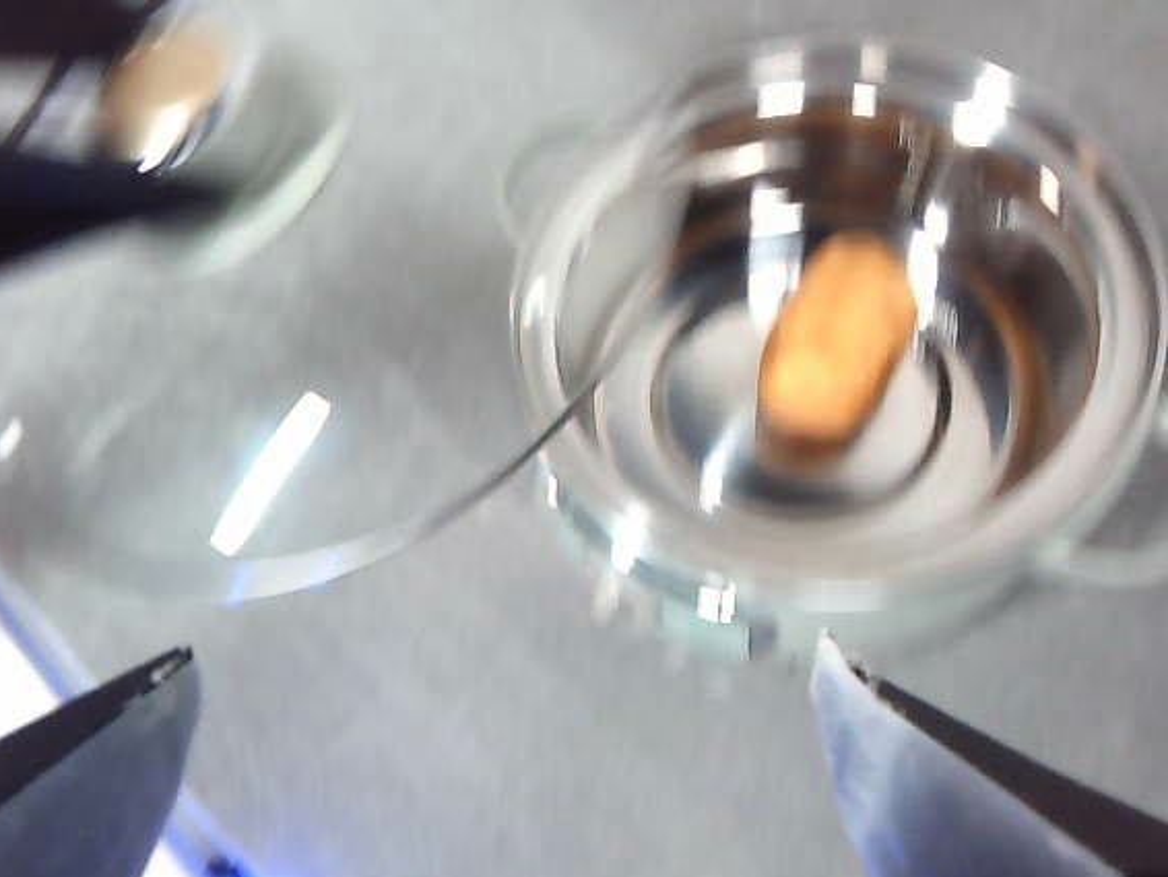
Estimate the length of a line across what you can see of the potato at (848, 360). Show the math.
Physical size ≈ 5.5 cm
Edges: (774, 321), (891, 383)
Apparent size = sqrt((891 - 774)^2 + (383 - 321)^2) = 132 px
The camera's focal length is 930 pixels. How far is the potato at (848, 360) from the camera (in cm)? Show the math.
Distance = focal length * physical size / apparent size = 930 * 5.5 / 132 = 38.8 cm
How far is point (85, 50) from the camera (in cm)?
27.2
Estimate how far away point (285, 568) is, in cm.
50.9
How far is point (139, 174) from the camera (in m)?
0.26
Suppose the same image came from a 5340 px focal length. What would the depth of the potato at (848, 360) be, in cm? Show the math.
Distance = focal length * physical size / apparent size = 5340 * 5.5 / 132 = 222.5 cm
